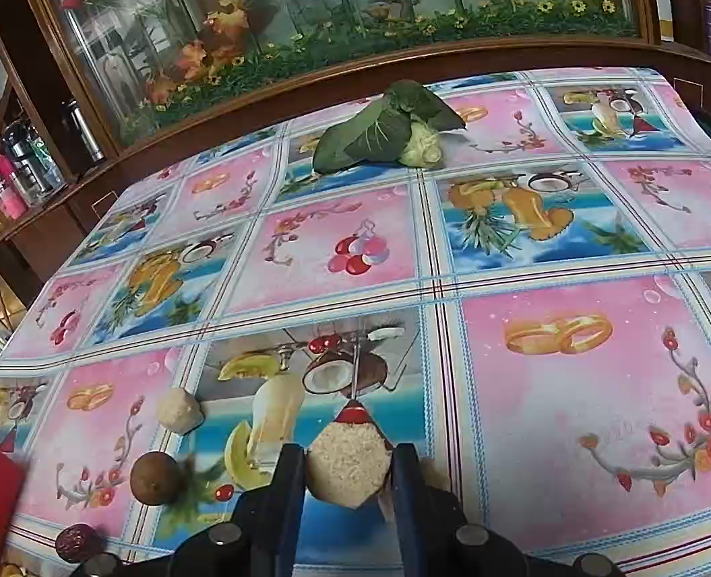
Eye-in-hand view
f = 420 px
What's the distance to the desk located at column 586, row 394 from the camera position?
Roughly 0.149m

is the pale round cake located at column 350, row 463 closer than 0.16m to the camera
Yes

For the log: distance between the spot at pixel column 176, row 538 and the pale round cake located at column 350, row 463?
Roughly 0.102m

